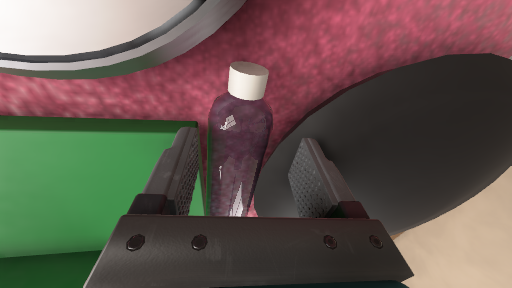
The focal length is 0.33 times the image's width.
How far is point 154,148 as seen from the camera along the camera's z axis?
136mm

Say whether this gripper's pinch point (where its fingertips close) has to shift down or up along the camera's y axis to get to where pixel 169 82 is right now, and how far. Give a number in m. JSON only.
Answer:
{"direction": "up", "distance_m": 0.048}

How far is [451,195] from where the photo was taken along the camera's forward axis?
6.86 inches

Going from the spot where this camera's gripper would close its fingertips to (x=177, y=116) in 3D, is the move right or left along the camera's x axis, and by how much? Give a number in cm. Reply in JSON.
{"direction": "left", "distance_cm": 5.4}

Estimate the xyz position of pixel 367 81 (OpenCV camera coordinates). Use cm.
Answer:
(7.4, -4.1, 12.2)

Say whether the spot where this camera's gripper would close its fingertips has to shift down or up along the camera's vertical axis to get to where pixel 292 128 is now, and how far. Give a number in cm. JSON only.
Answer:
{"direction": "up", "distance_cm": 2.0}

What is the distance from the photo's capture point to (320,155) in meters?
0.11

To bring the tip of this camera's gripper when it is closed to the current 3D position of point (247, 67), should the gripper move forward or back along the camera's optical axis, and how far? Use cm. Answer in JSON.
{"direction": "back", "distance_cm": 2.8}

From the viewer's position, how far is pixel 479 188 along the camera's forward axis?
0.639 ft

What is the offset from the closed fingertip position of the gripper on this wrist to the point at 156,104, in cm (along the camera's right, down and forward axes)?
(-6.6, -3.6, 0.2)

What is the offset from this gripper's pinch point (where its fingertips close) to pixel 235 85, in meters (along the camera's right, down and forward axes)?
(-0.006, -0.039, -0.031)

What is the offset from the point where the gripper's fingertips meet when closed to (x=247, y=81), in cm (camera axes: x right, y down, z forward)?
(0.1, -4.0, -3.4)

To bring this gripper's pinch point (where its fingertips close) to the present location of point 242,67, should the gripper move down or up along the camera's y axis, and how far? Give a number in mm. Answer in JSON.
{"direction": "up", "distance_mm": 49}

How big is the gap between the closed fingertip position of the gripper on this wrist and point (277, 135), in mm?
45

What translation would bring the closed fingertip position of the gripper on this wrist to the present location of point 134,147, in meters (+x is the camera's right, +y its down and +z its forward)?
(-0.082, -0.005, 0.002)

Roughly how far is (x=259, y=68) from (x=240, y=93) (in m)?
0.02

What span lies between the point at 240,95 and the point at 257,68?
0.02m

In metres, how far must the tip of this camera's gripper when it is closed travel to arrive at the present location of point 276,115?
0.04

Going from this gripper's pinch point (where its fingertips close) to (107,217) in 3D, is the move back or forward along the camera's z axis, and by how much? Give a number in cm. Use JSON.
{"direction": "forward", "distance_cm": 5.3}

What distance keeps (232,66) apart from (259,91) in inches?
0.77
